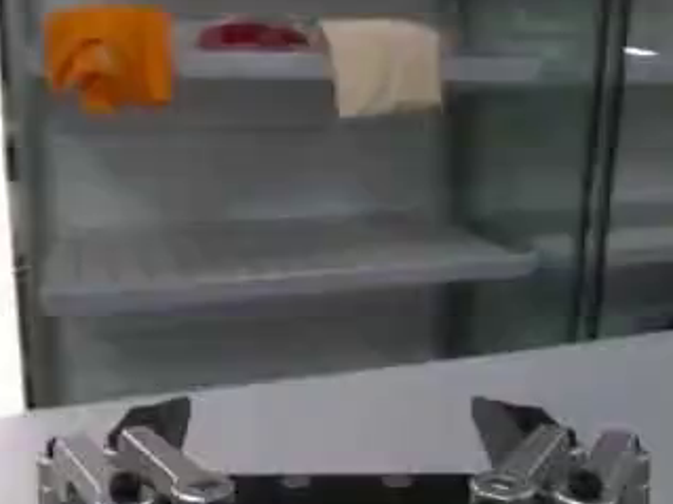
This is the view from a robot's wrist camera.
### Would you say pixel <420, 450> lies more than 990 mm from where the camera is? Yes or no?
no

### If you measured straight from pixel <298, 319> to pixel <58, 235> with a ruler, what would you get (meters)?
0.55

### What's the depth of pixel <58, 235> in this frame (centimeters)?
138

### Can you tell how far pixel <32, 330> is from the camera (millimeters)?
961

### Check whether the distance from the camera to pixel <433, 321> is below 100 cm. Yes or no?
no

